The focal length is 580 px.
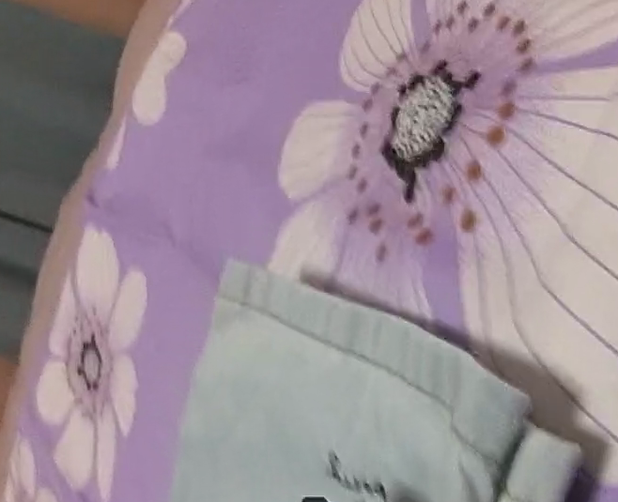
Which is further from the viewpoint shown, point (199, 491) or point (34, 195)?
point (34, 195)

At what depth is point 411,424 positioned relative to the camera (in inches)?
4.76

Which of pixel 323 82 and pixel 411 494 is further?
pixel 323 82

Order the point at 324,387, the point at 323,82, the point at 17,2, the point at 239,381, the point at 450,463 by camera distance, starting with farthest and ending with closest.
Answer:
the point at 17,2 > the point at 323,82 > the point at 239,381 > the point at 324,387 > the point at 450,463

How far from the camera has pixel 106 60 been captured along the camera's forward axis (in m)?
1.120

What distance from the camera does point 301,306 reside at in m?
0.163

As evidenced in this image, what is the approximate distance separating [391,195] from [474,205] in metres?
0.042

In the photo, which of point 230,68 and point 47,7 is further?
point 47,7

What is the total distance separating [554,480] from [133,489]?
336 millimetres

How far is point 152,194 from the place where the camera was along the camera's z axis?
44.8 cm

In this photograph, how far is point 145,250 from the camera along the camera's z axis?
44.6 centimetres

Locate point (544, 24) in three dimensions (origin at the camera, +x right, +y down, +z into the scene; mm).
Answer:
(61, -66, 146)

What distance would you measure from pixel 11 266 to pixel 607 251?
131.9 cm

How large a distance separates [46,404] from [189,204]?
0.948ft

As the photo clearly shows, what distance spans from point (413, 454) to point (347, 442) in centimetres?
2.2

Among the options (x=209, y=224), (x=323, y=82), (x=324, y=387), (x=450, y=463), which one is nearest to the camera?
(x=450, y=463)

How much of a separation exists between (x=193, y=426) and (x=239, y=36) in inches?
11.75

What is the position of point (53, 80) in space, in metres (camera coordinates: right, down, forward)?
(-0.538, -0.368, 1.104)

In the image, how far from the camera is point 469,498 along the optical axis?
10.3 cm

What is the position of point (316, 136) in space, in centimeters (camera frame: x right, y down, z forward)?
(0.2, -5.1, 25.8)

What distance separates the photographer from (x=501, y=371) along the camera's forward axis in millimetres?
119

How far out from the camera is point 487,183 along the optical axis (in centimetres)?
14.4

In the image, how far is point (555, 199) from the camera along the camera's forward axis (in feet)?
0.399
